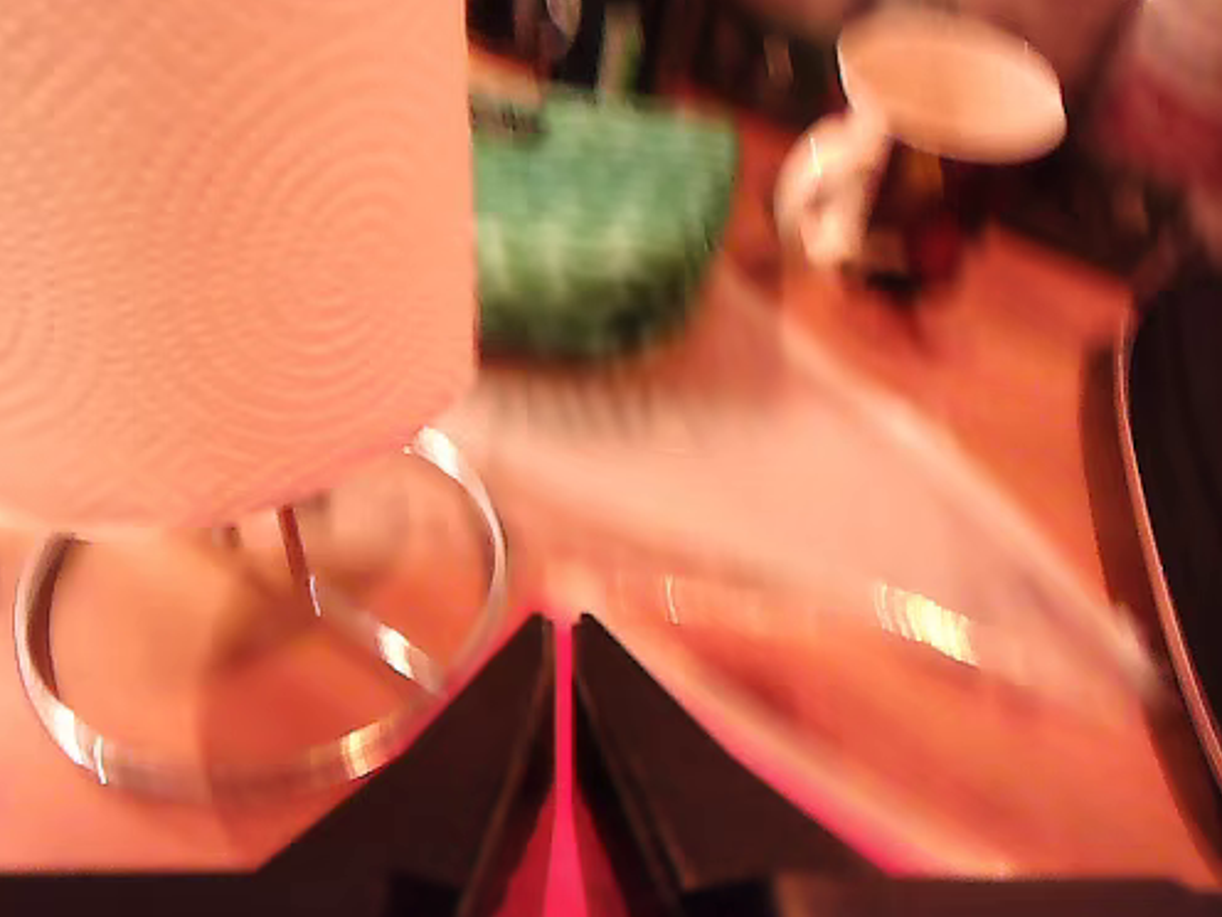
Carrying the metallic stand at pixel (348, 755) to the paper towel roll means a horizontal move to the left in the frame.
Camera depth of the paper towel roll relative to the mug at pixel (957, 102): closer.
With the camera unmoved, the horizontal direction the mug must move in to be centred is left.
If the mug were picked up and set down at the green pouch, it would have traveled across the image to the left.
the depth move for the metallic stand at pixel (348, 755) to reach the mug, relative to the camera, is farther
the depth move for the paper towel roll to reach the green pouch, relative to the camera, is farther
